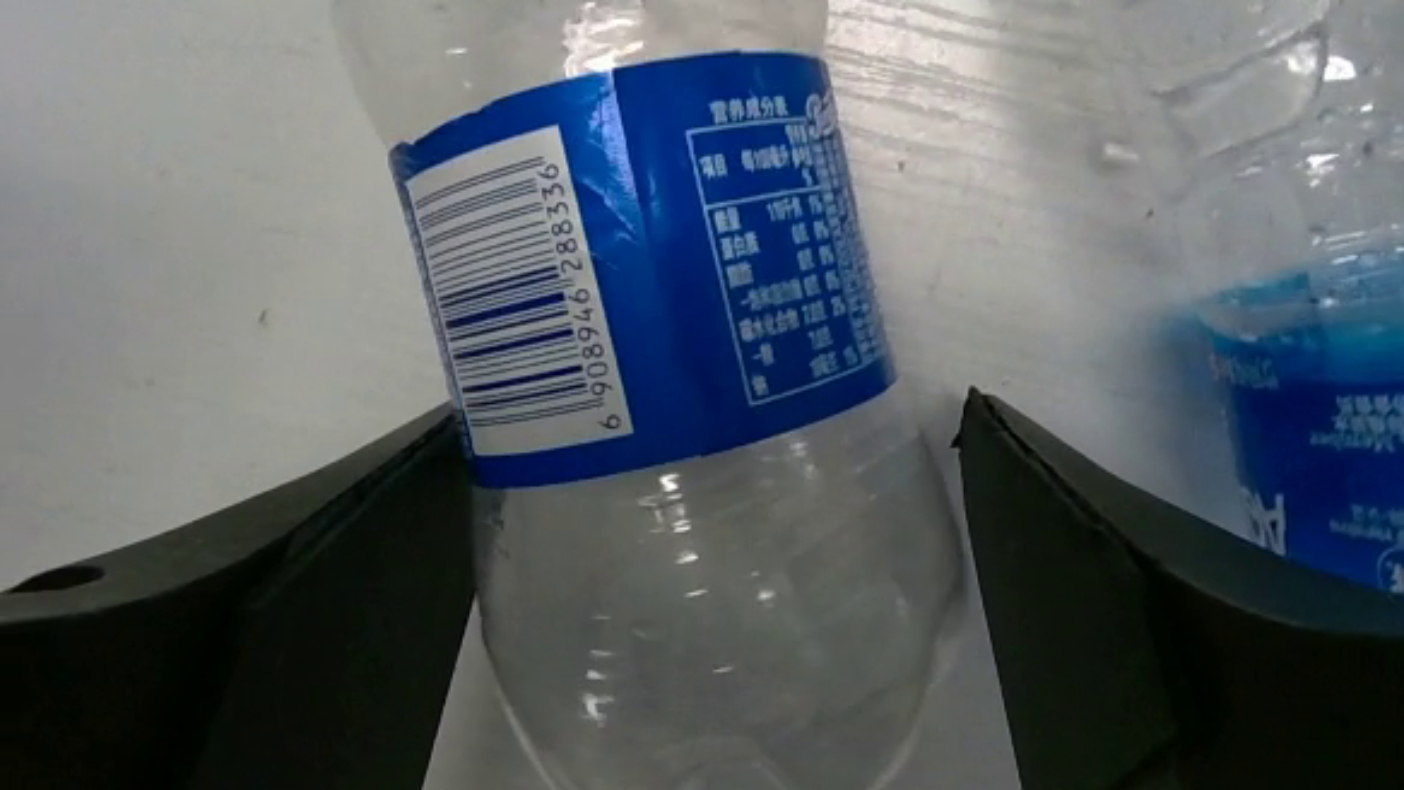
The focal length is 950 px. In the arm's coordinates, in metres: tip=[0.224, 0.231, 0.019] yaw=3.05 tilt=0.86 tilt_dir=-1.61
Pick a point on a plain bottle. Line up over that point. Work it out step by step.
Plain bottle: pixel (752, 600)
Where the gripper would land: (731, 417)
Gap right in the image ~ 0.006 m
Gap up in the image ~ -0.020 m
Image right, in the arm's axes = (cos(yaw), sin(yaw)) = (cos(3.05), sin(3.05)) = (-0.996, 0.091)
Image up, in the arm's axes = (-sin(yaw), cos(yaw)) = (-0.091, -0.996)
Move = gap right * image right + gap up * image up = 0.006 * (-0.996, 0.091) + (-0.020) * (-0.091, -0.996) = (-0.004, 0.020) m
New position = tip + move = (0.224, 0.231) + (-0.004, 0.020) = (0.220, 0.251) m
Length of the move = sqrt((-0.004)**2 + 0.020**2) = 0.02040 m
Already lined up (within 0.02 m)? 0.02040 >= 0.02, so no
